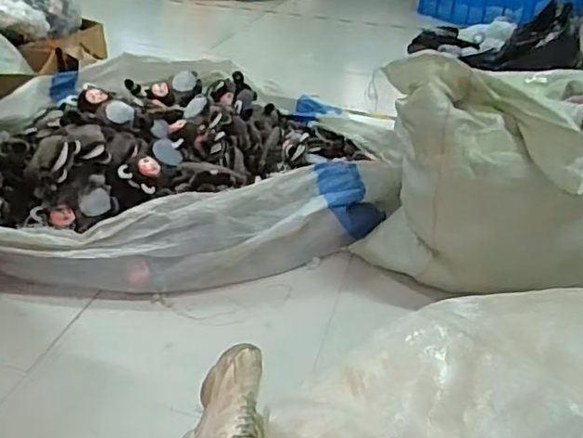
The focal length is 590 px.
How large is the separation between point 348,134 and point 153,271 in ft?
2.753

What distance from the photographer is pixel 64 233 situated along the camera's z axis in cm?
150.3

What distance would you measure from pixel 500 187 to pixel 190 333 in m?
0.826

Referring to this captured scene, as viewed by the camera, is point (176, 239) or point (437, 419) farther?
point (176, 239)

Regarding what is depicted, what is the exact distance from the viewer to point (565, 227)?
1530 mm

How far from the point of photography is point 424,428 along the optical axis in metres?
0.919

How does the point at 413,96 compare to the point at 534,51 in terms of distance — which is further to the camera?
the point at 534,51

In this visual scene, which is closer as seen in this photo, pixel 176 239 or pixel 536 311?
pixel 536 311

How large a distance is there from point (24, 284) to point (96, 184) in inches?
12.41

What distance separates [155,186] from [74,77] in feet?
2.346

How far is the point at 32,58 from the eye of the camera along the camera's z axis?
88.75 inches

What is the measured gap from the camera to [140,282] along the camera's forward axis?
1.495 metres

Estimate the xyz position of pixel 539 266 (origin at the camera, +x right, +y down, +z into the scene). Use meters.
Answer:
(0.693, 0.133, 1.634)

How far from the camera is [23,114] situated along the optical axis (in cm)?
188.7

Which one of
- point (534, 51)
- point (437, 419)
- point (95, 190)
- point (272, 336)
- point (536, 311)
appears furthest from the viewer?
point (534, 51)

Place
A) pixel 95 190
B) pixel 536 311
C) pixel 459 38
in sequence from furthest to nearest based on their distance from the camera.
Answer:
pixel 459 38
pixel 95 190
pixel 536 311

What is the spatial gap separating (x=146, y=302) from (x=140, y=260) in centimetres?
11.1

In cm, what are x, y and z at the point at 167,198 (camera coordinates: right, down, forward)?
(-31.5, -5.3, 148.9)

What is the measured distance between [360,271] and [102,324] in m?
0.691

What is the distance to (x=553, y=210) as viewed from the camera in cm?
152.0

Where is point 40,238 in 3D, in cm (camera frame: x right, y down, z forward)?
(-63.7, 5.1, 149.1)

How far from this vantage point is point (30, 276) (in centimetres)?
150.6

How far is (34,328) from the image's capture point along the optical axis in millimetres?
1416
